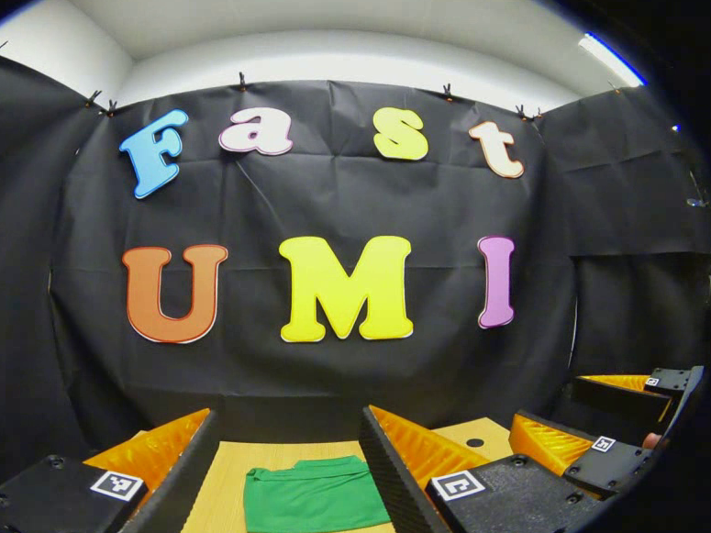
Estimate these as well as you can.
Depth estimate for the folded green shirt at pixel [314, 495], please.
Answer:
37.8 centimeters
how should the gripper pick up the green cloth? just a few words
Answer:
pinch an edge and lift gently
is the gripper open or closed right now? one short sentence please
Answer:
the gripper is open, with a wide gap between its fingers.
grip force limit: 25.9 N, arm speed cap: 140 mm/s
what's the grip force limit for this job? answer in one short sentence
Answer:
the grip force limit is 25.9 N.
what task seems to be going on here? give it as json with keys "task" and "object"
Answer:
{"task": "handling or folding a piece of cloth on a table", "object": "green cloth"}
